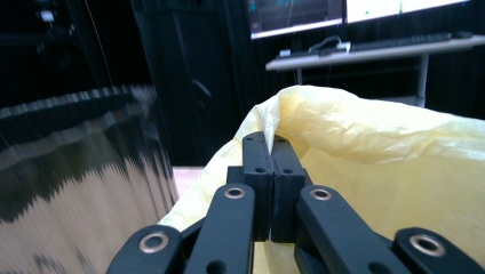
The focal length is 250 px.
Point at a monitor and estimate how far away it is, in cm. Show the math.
Pixel: (278, 16)
Edge pixels: (248, 19), (342, 19)
Apparent size = 342 - 248 = 94 px
Actual size ~ 60.0 cm
Depth = focal length * actual size / apparent size = 250 * 60.0 / 94 = 159.6 cm
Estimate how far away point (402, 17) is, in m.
1.52
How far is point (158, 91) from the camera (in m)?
1.54
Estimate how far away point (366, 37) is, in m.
1.64
